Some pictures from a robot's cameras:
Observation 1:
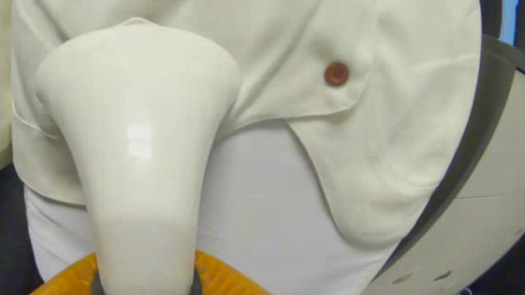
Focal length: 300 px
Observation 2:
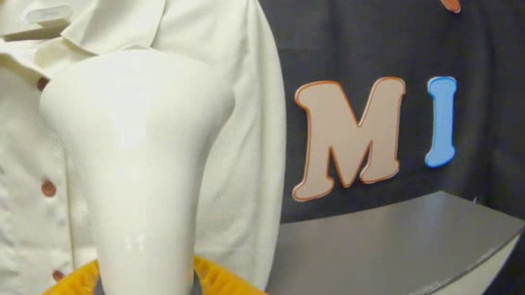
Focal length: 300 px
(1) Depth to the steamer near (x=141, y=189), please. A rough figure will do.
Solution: 10 centimeters
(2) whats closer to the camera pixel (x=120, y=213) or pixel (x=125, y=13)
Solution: pixel (x=120, y=213)
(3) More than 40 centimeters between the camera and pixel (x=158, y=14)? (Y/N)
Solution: N
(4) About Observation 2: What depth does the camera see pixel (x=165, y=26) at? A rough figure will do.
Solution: 23 centimeters
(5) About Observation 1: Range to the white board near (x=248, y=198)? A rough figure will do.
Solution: 20 centimeters
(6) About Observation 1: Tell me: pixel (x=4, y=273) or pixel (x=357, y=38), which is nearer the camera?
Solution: pixel (x=357, y=38)
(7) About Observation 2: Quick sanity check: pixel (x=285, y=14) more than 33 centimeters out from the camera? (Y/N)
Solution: Y
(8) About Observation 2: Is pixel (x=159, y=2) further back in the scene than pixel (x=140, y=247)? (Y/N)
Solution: Y
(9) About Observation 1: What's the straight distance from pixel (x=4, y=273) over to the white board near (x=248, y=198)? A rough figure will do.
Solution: 30 centimeters
